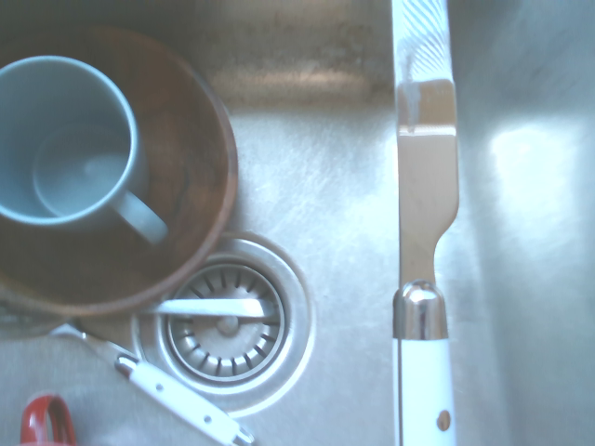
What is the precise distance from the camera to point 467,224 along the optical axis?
1.246ft

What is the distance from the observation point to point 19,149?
1.151 ft

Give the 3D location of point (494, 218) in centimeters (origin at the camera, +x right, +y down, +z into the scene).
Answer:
(12.1, 0.0, 35.3)

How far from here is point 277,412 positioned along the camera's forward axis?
1.183 ft

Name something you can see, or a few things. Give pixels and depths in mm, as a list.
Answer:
- brown bowl (200, 167): 376 mm

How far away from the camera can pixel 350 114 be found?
404 mm

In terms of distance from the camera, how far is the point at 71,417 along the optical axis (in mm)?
348

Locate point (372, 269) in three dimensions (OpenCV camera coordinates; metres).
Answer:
(0.050, 0.035, 0.384)

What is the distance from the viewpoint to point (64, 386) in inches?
13.89

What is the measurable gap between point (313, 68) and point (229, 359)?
0.214 metres

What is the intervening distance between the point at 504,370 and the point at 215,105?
0.243 metres

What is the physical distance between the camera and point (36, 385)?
1.154 feet

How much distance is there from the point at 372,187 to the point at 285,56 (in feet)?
0.374

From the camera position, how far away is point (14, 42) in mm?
347

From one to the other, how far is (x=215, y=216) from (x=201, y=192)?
0.103ft
